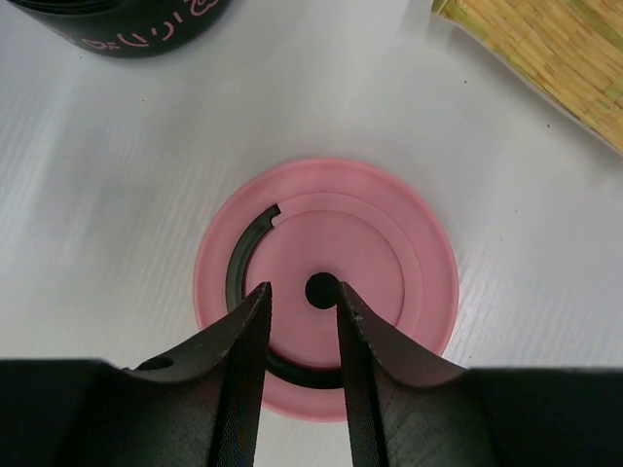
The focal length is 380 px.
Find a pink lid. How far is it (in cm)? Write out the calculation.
Location: (348, 224)
Opposite edges: (199, 248), (456, 280)
Size in pixels = sqrt((456 - 199)^2 + (280 - 248)^2) = 259 px
Actual size ≈ 11.9 cm
Depth = focal length * actual size / size in pixels = 380 * 11.9 / 259 = 17.5 cm
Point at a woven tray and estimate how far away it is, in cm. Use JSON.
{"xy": [563, 44], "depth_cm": 16.3}
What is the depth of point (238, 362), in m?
0.08
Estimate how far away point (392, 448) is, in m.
0.06
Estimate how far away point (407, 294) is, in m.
0.17
